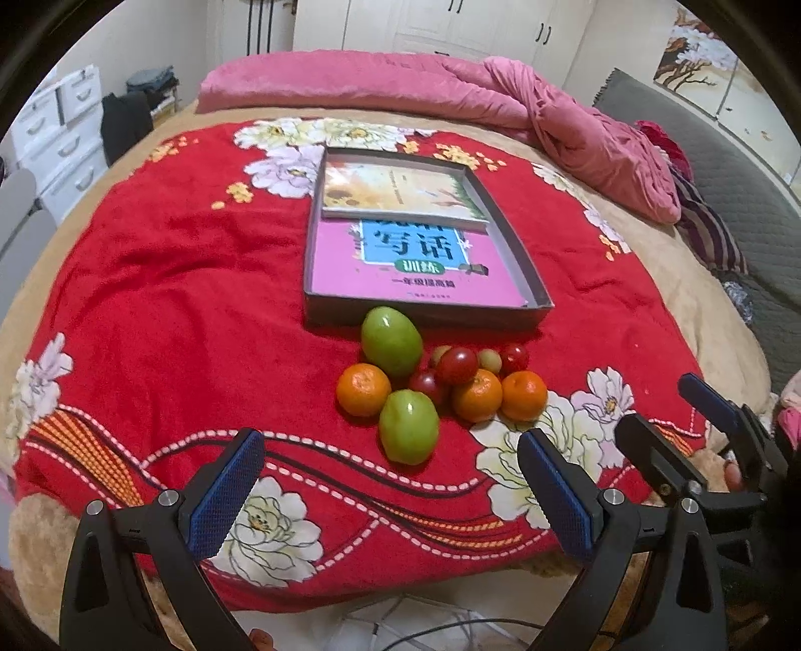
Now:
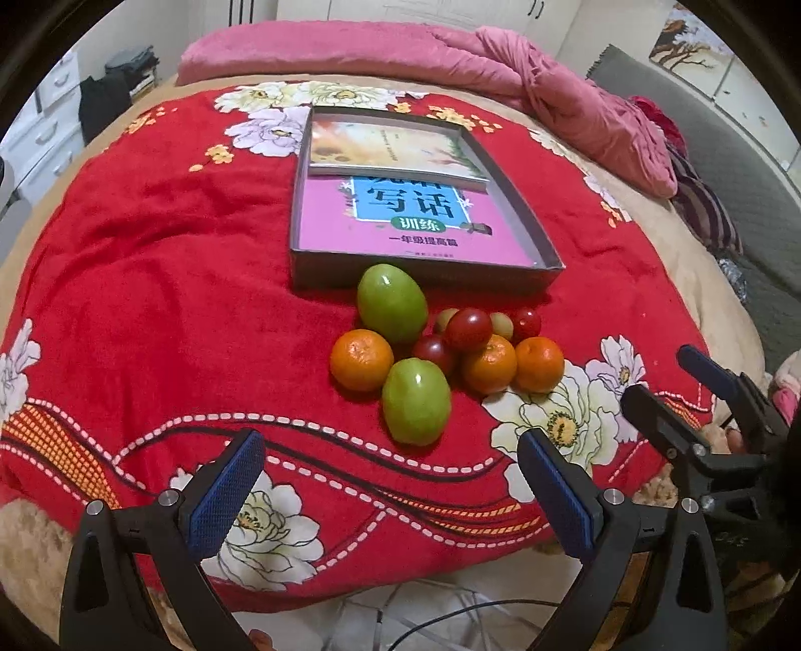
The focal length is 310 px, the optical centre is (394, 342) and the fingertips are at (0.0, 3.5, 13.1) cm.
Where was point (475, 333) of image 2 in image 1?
[462, 369]
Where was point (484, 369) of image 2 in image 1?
[471, 400]
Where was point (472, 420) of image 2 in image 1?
[459, 444]
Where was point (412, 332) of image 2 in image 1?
[408, 367]
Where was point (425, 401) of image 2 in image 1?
[415, 427]
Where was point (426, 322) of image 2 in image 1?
[421, 358]
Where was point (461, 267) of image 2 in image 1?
[455, 308]
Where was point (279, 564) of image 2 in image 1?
[283, 563]
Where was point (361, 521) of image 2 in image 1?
[357, 528]
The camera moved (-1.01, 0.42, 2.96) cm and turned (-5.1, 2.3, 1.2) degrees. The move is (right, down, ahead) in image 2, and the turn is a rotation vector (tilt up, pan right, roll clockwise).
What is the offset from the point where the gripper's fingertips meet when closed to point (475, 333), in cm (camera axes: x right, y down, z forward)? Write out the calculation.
Match in image 1: (462, 369)
Lens distortion: small
Corrected for the turn = (462, 369) rotated by (5.1, -2.3, -1.2) degrees = (449, 340)
Shift in x = 449 - 475 = -26 px
Pixels from centre = 449 - 394 = 55 px
Depth = (focal length * move right - pixels from centre * move ahead) / shift = (310 * (-1.01) - 55 * 2.96) / (-26) = (-313.1 - 162.8) / (-26) = -475.9 / (-26) = 18.3 cm
Right of the camera = (x - centre x) * depth / focal length = (475 - 394) * 18.3 / 310 = 4.8 cm
Down from the camera = (y - centre y) * depth / focal length = (333 - 342) * 18.3 / 310 = -0.5 cm
From the fingertips = (right, down, depth) - fingertips = (4.8, -0.5, 18.3) - (0.0, 3.5, 13.1) = (4.8, -4.0, 5.2) cm
Is that point where the fingertips would close? no
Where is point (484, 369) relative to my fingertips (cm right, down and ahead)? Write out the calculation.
Match in image 1: (471, 400)
Lens distortion: small
Corrected for the turn = (471, 400) rotated by (5.1, -2.3, -1.2) degrees = (458, 370)
Shift in x = 458 - 484 = -26 px
Pixels from centre = 458 - 394 = 64 px
Depth = (focal length * move right - pixels from centre * move ahead) / shift = (310 * (-1.01) - 64 * 2.96) / (-26) = (-313.1 - 189.44) / (-26) = -502.54 / (-26) = 19.3 cm
Right of the camera ≈ 5.8 cm
Down from the camera ≈ 1.7 cm
From the fingertips = (right, down, depth) - fingertips = (5.8, 1.7, 19.3) - (0.0, 3.5, 13.1) = (5.8, -1.8, 6.2) cm
Is that point where the fingertips would close? no
